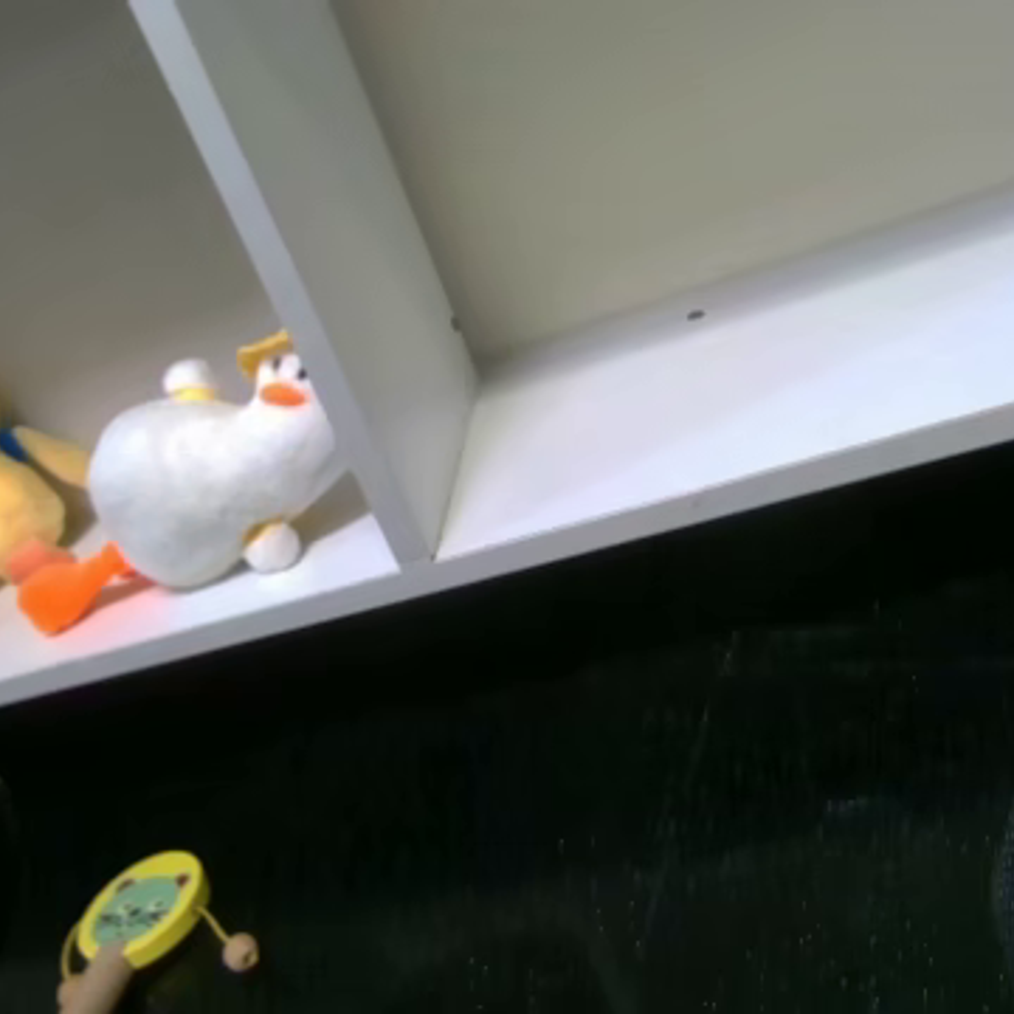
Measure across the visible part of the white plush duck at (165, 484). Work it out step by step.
Physical size: about 7.3 cm
Edge pixels: (142, 406), (196, 584)
Apparent size = sqrt((196 - 142)^2 + (584 - 406)^2) = 186 px
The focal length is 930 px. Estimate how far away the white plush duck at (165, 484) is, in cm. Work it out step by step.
Distance from the camera = focal length * physical size / apparent size = 930 * 7.3 / 186 = 36.5 cm
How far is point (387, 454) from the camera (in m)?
0.32
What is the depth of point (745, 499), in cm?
29.7
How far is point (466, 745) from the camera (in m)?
0.37
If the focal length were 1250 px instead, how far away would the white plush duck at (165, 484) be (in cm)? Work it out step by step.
Distance from the camera = focal length * physical size / apparent size = 1250 * 7.3 / 186 = 49.1 cm
